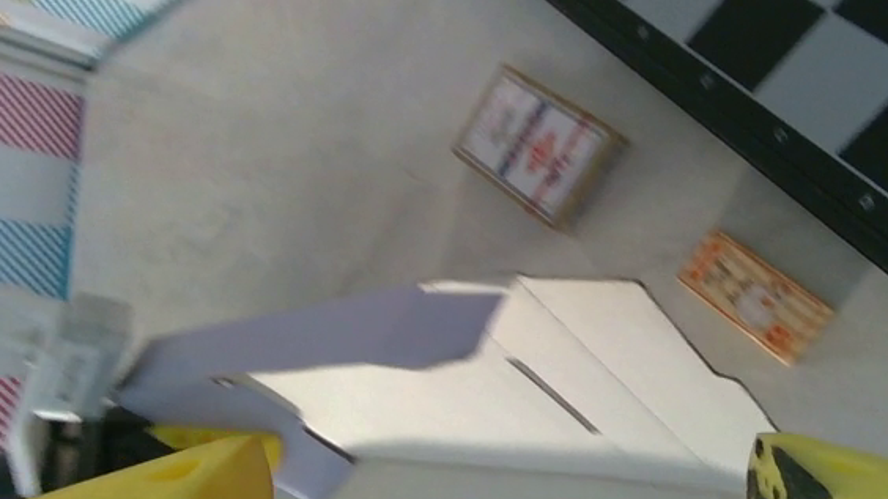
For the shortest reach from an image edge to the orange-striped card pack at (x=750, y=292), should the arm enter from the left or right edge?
right

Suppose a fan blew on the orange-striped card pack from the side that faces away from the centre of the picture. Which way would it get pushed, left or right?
left

